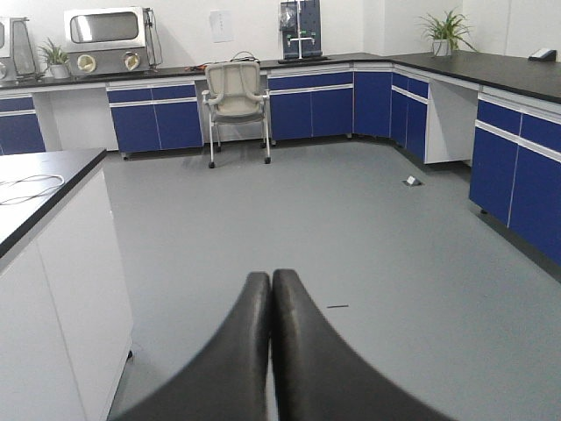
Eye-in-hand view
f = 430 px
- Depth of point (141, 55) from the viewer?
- 397 cm
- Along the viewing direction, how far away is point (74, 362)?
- 108 cm
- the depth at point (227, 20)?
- 443 cm
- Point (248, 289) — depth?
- 10 cm
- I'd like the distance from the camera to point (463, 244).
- 220 cm
